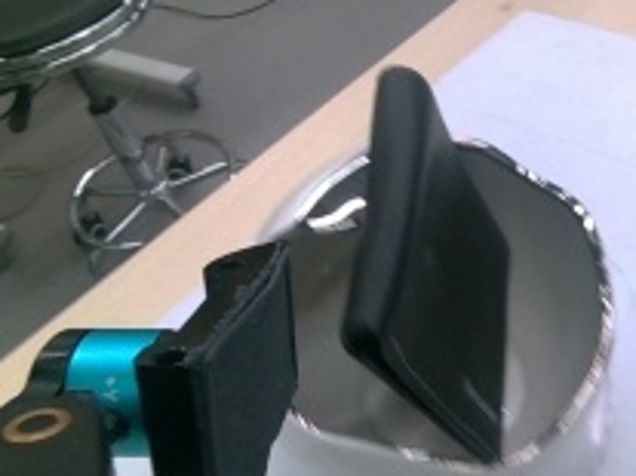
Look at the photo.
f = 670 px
white bowl in frame = Yes.
wallet position in the image = <431, 299>
